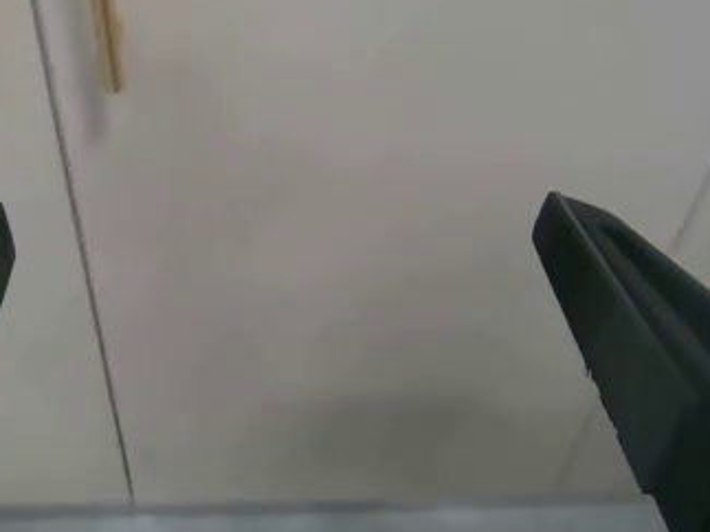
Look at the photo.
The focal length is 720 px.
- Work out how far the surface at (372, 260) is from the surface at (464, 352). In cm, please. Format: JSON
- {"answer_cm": 12.7}
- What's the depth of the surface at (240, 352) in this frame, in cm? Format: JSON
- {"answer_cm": 51.6}
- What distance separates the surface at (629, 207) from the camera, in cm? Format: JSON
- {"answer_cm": 48.6}
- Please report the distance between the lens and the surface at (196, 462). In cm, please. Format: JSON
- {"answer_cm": 60.5}
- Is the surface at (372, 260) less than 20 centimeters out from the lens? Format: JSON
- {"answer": false}
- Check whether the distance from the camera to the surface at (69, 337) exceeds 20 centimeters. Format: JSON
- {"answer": true}
